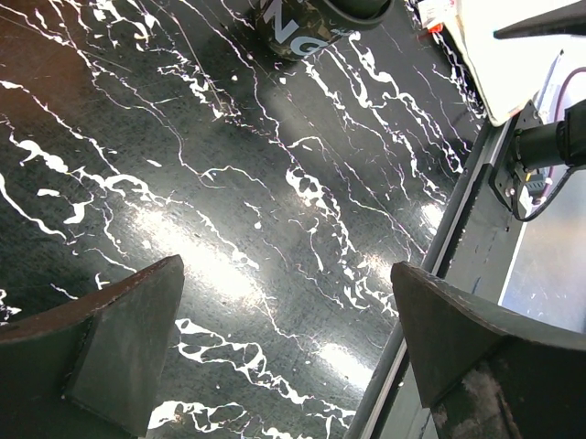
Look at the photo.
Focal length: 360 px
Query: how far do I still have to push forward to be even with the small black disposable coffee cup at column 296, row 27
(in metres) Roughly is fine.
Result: 0.21 meters
